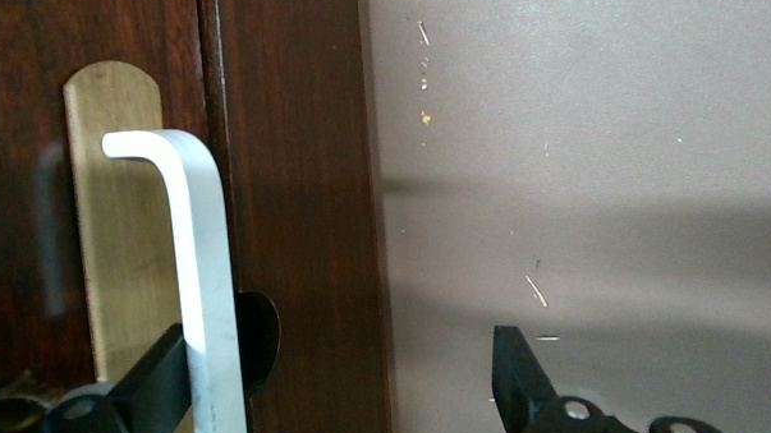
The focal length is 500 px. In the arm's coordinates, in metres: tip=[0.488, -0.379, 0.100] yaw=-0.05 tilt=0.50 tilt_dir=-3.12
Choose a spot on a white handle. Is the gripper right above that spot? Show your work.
White handle: at (187, 166)
Where the gripper would land: (460, 243)
Error right in the image ~ -0.022 m
Error up in the image ~ 0.062 m
Image right, in the arm's axes = (cos(yaw), sin(yaw)) = (cos(-0.05), sin(-0.05)) = (0.999, -0.050)
Image up, in the arm's axes = (-sin(yaw), cos(yaw)) = (0.050, 0.999)
Move = error right * image right + error up * image up = -0.022 * (0.999, -0.050) + 0.062 * (0.050, 0.999) = (-0.019, 0.063) m
Target = tip + move = (0.488, -0.379) + (-0.019, 0.063) = (0.469, -0.316) m
Length of the move = sqrt((-0.019)**2 + 0.063**2) = 0.066 m
Lined up (within 0.02 m)? 0.066 >= 0.02, so no
